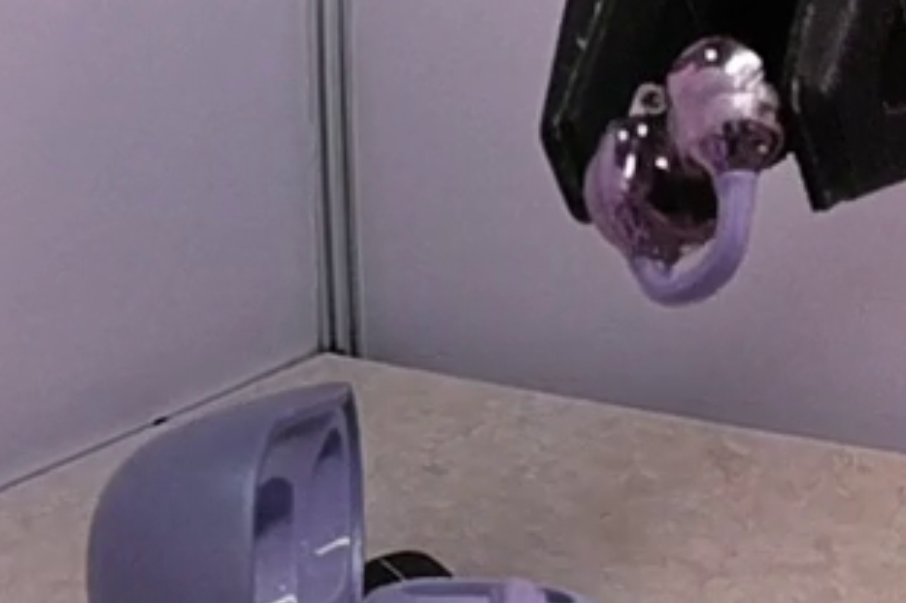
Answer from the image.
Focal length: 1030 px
width of the shiny silvery earbud at pixel (671, 187)	18 millimeters
length estimate for the shiny silvery earbud at pixel (671, 187)	30 millimeters
the lid at pixel (222, 560) or the shiny silvery earbud at pixel (671, 187) in front	The lid
